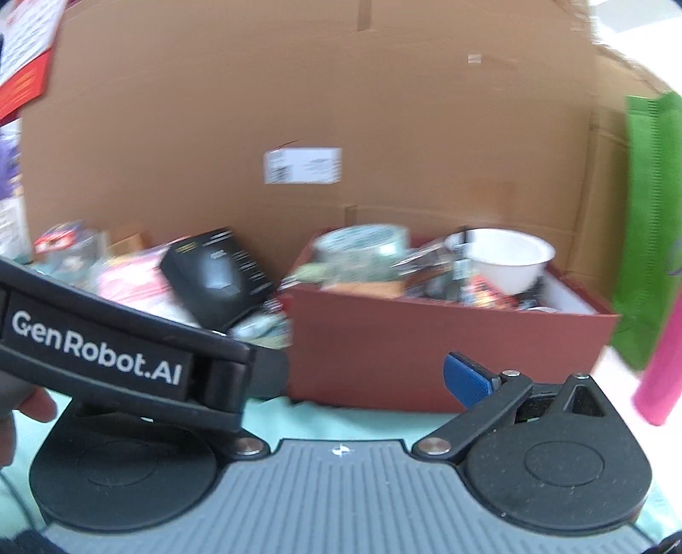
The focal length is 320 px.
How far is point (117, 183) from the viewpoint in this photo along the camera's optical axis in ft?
1.05

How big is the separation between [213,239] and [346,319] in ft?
0.66

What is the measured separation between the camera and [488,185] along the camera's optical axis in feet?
1.03

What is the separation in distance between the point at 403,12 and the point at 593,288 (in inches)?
16.92

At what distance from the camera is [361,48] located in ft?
0.84

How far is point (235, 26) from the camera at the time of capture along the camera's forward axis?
24.7cm

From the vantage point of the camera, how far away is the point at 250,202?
325mm

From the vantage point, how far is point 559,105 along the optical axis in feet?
0.88

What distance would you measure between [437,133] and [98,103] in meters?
0.44

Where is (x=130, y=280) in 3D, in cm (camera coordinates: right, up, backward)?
(-22.9, 0.1, -28.5)

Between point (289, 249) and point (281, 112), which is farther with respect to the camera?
point (289, 249)

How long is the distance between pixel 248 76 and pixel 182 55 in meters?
0.10

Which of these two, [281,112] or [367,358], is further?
[281,112]

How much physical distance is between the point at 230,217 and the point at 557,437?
0.35 m

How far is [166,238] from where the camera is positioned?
344 mm

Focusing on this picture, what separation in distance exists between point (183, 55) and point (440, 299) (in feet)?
1.24

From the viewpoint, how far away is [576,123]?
0.27 m

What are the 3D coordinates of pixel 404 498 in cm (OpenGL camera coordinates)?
(1.0, -3.7, -4.4)

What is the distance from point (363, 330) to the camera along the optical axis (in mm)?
203

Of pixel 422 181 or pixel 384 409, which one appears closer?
pixel 384 409

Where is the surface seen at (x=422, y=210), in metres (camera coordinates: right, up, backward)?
(0.083, 0.076, -0.327)
